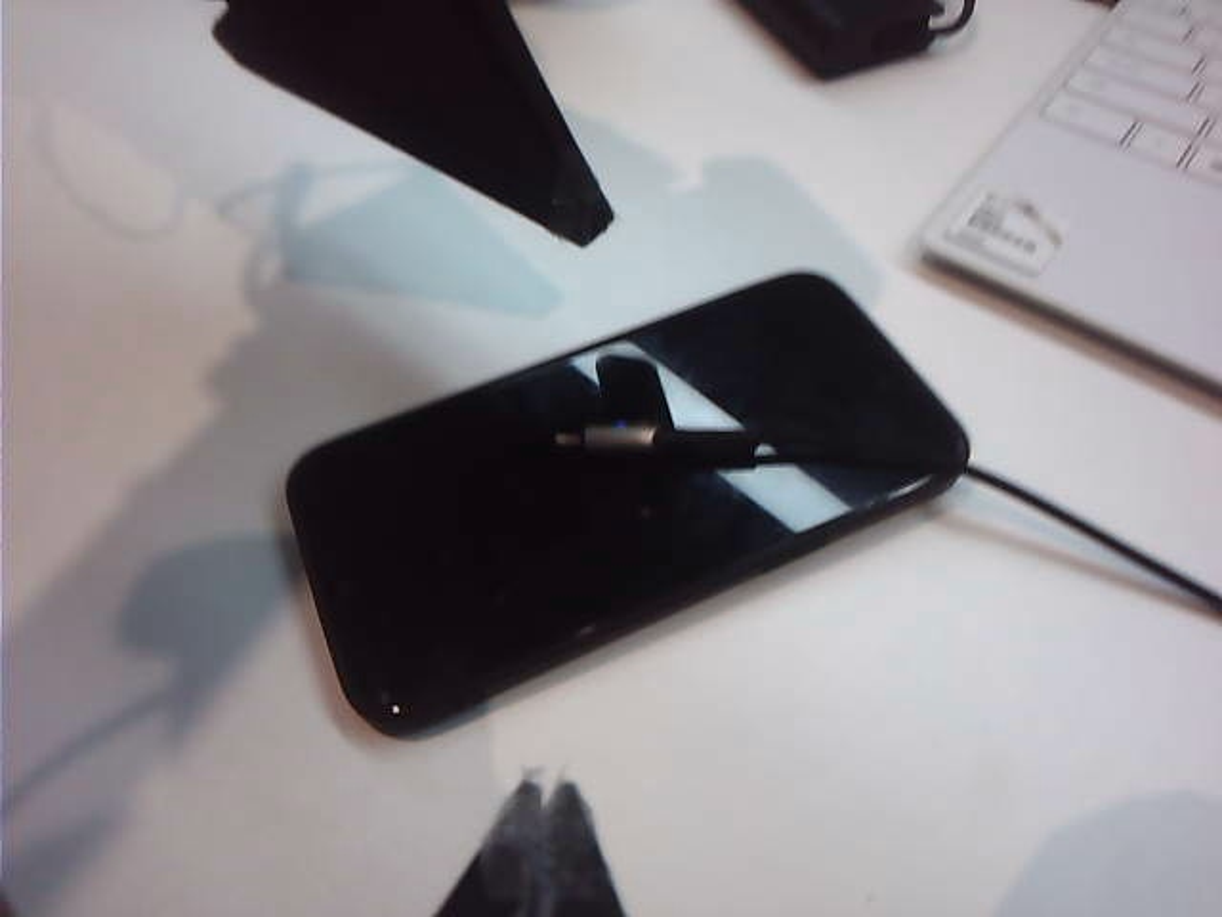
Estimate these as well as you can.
Is the black phone sitting left or right of the white laptop in the photo?
(a) left
(b) right
=> (a)
Which direction on screen, down or up, brings the black phone to the white laptop?
(a) down
(b) up
=> (b)
